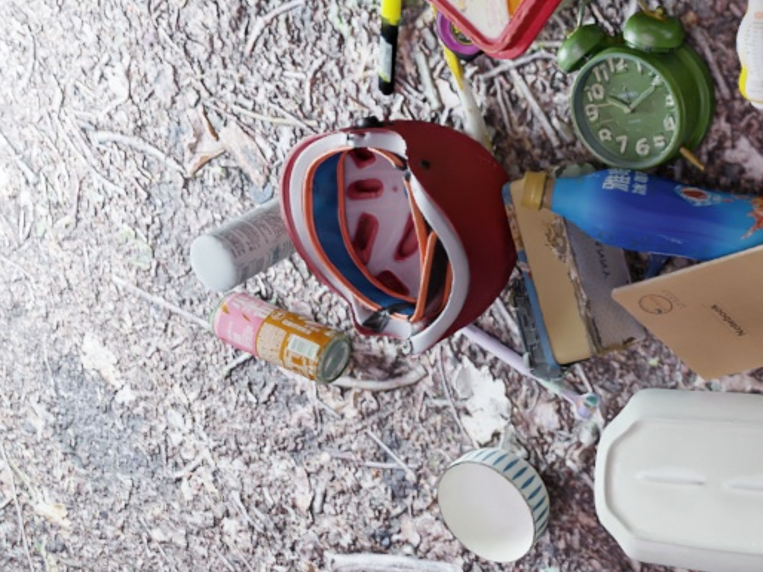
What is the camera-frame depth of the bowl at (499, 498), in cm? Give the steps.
Opposite edges: (492, 447), (492, 562)
Real size across the view ≈ 11.5 cm
Size in pixels = 562 - 447 = 115 px
Focal length ≈ 1360 px
Depth = focal length · real size / size in pixels = 1360 · 11.5 / 115 = 136.0 cm
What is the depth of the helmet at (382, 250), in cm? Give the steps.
Opposite edges: (286, 233), (511, 233)
Real size across the view ≈ 20.4 cm
Size in pixels = 511 - 286 = 225 px
Depth = focal length · real size / size in pixels = 1360 · 20.4 / 225 = 123.3 cm
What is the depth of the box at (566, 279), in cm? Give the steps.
Opposite edges: (538, 171), (572, 364)
Real size across the view ≈ 16.9 cm
Size in pixels = √((572 - 538)² + (364 - 171)²) = 196 px
Depth = focal length · real size / size in pixels = 1360 · 16.9 / 196 = 117.3 cm
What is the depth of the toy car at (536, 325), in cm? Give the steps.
Opposite edges: (518, 274), (557, 379)
Real size across the view ≈ 10.5 cm
Size in pixels = √((557 - 518)² + (379 - 274)²) = 112 px
Depth = focal length · real size / size in pixels = 1360 · 10.5 / 112 = 127.5 cm
